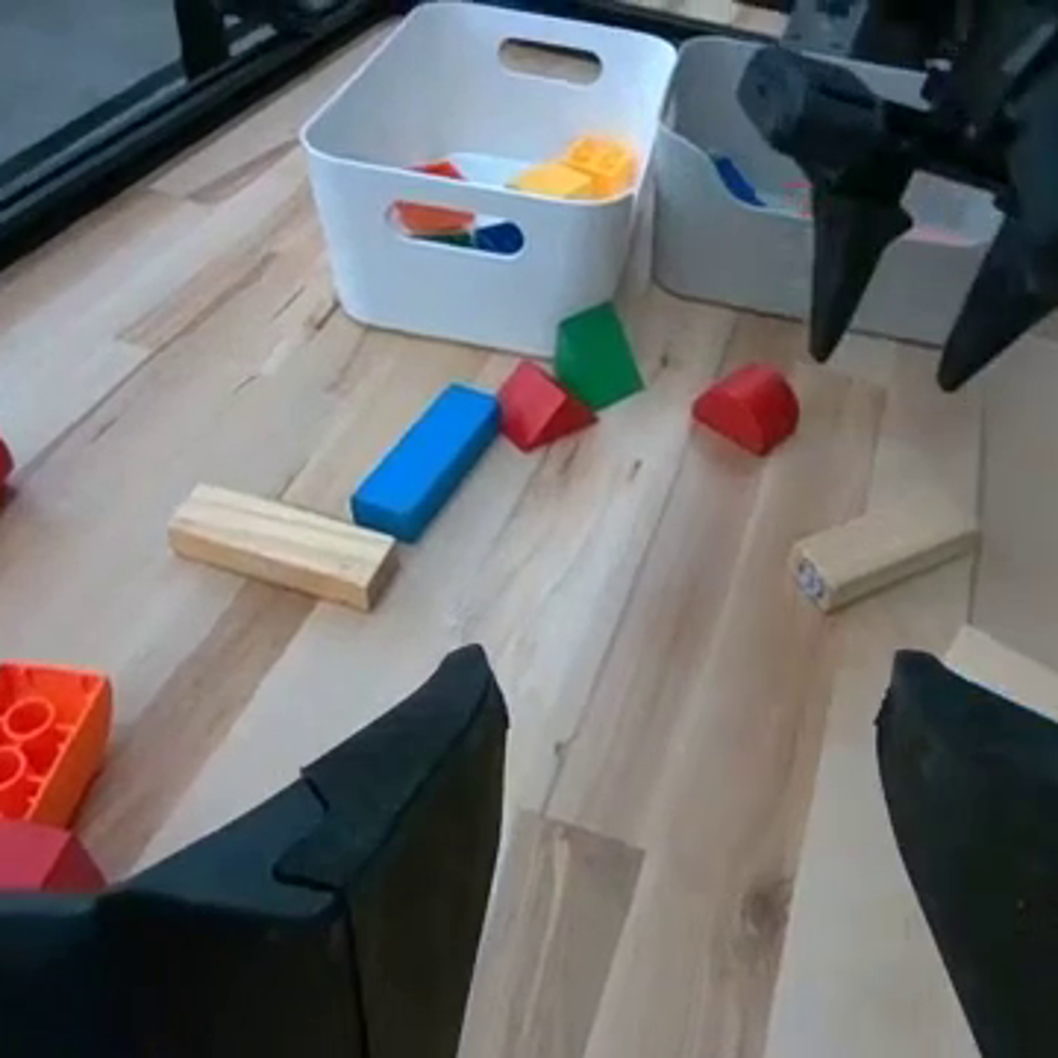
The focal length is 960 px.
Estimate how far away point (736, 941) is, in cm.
26.3
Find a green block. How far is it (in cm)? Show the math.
Pixel: (595, 365)
Endpoints: (576, 317), (610, 405)
Size in the image = √((610 - 576)² + (405 - 317)²) = 94 px
Real size ≈ 4.0 cm
Distance = focal length · real size / size in the image = 960 · 4.0 / 94 = 40.9 cm
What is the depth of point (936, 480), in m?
0.405
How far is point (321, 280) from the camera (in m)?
0.460
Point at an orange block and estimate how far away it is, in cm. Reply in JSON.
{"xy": [19, 759], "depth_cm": 25.7}
